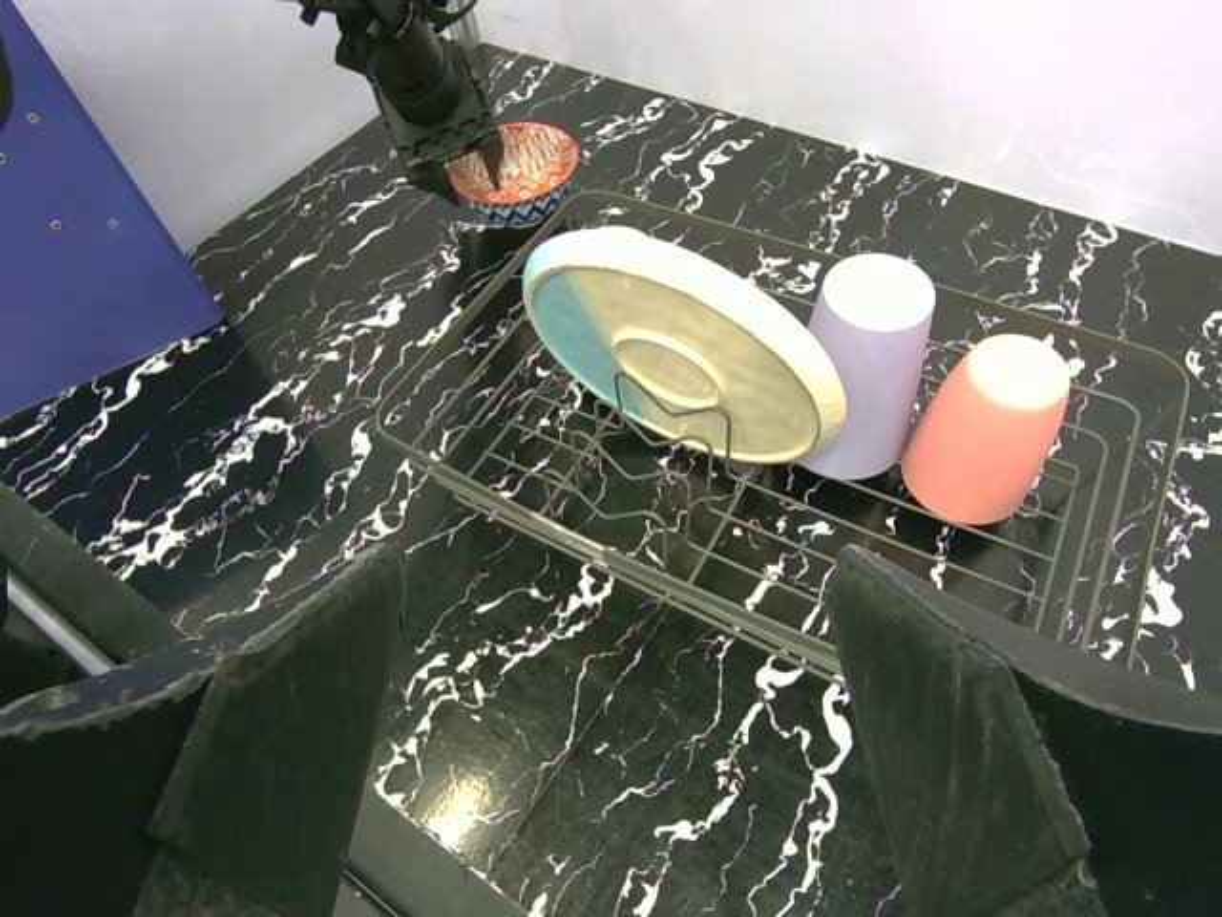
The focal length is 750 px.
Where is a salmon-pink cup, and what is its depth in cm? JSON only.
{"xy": [990, 425], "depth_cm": 40.2}
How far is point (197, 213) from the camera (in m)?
0.728
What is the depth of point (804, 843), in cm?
39.4
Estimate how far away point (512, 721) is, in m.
0.442
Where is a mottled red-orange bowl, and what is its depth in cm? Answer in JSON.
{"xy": [541, 161], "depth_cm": 68.3}
